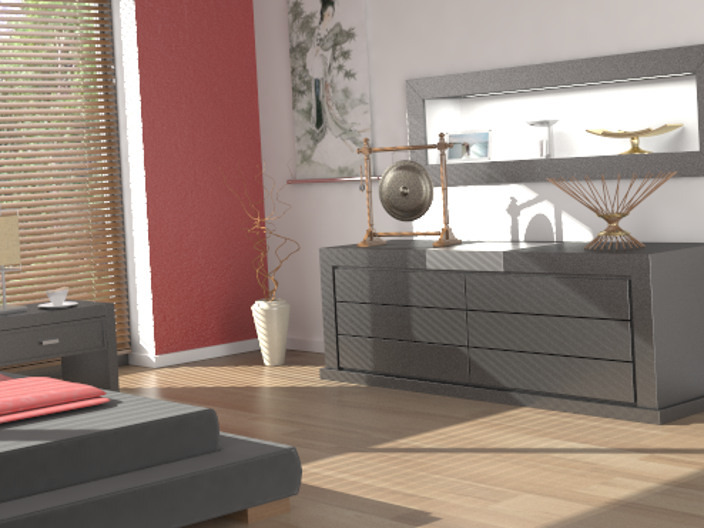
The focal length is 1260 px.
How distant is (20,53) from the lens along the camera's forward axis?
19.8 feet

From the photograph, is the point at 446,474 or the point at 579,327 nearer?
the point at 446,474

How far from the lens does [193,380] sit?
601 centimetres

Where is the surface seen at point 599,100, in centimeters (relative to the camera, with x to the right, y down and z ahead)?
(108, -72, 569)

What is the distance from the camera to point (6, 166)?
6055mm

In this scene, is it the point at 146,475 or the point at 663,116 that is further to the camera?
the point at 663,116

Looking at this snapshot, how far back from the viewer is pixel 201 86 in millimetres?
6610

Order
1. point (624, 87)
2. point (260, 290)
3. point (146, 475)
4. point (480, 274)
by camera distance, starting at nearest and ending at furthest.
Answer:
point (146, 475) → point (480, 274) → point (624, 87) → point (260, 290)

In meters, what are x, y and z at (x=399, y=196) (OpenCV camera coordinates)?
(0.21, -0.31, 5.75)

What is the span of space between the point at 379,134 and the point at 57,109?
1616 millimetres

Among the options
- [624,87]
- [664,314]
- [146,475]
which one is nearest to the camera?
[146,475]

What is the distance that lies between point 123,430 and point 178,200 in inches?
126

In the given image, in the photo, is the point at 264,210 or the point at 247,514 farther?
the point at 264,210

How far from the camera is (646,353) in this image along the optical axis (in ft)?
15.4

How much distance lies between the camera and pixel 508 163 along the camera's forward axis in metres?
5.73

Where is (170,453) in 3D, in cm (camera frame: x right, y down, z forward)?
(-51, 53, 353)

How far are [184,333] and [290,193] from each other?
37.1 inches

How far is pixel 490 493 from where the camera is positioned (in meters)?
3.83

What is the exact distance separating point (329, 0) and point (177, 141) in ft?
3.50

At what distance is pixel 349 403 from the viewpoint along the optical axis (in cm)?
530

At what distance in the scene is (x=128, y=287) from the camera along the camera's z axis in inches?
258

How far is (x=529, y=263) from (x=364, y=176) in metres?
1.53

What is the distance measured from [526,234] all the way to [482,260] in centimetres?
60
